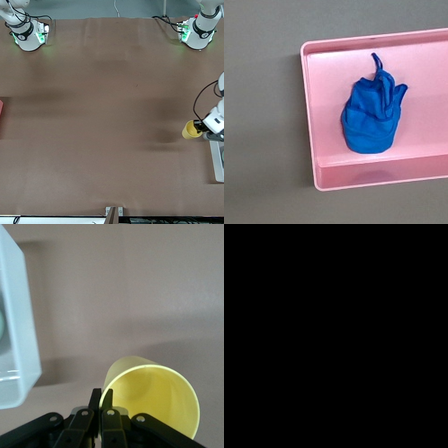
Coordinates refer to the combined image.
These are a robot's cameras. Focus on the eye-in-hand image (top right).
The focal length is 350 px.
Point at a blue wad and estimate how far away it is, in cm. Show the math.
Location: (372, 113)
Opposite edges: (360, 153), (383, 68)
Size in the image = √((383 - 360)² + (153 - 68)²) = 88 px
Real size ≈ 16.0 cm
Distance from the camera = focal length × real size / size in the image = 350 × 16.0 / 88 = 63.6 cm
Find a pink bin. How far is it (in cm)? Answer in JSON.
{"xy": [408, 176], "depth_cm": 59.0}
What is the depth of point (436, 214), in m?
0.677
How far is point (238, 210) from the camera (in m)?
0.674
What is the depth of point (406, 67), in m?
0.636
